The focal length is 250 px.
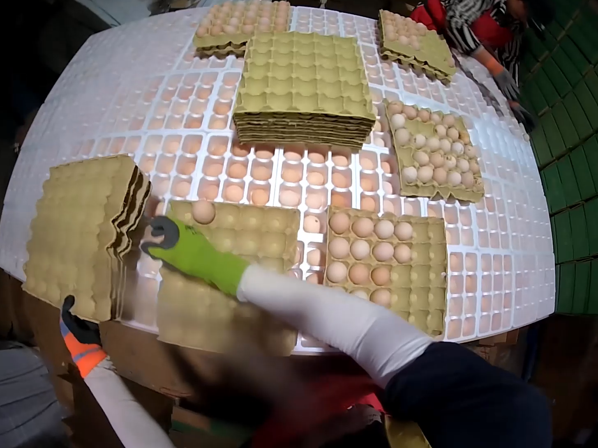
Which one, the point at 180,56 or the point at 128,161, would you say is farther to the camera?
the point at 180,56

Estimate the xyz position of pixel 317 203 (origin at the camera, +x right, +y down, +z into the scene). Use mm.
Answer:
(44, -48, 592)

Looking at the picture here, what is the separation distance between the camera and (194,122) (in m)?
0.586

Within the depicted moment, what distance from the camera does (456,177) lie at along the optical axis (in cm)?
55.7

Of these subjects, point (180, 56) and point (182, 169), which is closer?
point (182, 169)

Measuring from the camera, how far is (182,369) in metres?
1.091

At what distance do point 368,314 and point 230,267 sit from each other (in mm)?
188

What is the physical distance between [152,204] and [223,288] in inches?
13.32

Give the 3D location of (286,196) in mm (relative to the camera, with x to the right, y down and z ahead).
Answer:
(-28, -62, 568)

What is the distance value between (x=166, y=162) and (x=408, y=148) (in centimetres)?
60.1

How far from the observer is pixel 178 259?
30.7cm

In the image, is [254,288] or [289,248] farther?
[289,248]

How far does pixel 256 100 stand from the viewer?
1.458 ft

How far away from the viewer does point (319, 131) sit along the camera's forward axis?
1.660 feet

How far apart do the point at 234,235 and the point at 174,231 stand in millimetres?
158

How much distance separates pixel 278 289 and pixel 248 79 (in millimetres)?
416

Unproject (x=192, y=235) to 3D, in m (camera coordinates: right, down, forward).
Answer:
(-0.149, 0.016, 0.333)

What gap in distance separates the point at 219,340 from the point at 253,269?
0.712 ft

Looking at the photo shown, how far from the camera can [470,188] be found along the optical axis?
563 millimetres

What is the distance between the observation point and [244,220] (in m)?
0.480

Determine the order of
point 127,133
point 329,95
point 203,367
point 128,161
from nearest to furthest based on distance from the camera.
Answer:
point 128,161 → point 329,95 → point 127,133 → point 203,367

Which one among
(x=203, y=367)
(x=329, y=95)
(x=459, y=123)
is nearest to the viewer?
(x=329, y=95)

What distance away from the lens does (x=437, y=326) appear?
471mm
